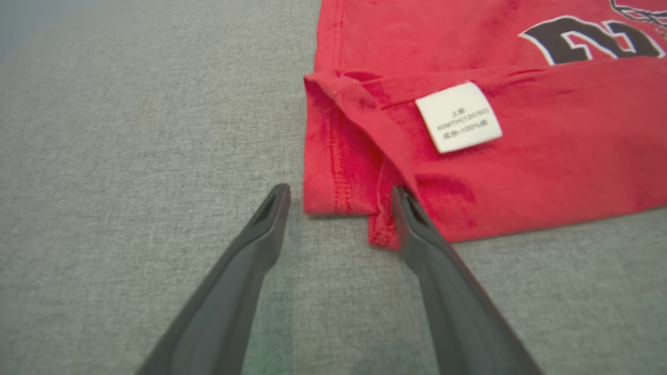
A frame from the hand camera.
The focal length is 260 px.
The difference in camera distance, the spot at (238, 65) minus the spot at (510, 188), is 62 millimetres.
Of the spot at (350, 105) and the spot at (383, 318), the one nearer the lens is the spot at (383, 318).
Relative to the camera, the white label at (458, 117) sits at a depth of 105 millimetres.
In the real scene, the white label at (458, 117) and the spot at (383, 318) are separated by 84 millimetres, point to point.
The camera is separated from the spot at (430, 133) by 109 millimetres.
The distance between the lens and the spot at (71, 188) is 122 millimetres.
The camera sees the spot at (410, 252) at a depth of 81 millimetres.
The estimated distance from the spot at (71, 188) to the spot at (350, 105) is 145 millimetres.
